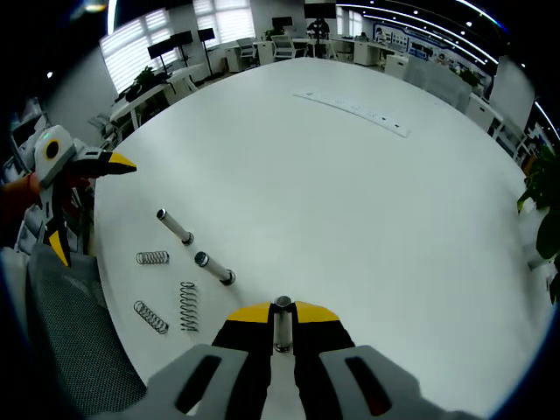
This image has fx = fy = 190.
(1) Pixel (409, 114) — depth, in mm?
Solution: About 347 mm
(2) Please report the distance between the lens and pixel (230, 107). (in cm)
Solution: About 40.7 cm
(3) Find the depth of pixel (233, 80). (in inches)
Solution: About 22.7 in
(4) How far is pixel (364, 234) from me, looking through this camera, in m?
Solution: About 0.191 m
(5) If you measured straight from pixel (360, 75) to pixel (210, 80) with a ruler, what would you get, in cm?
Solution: About 447.6 cm
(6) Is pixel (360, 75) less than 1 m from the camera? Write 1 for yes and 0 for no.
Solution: 1
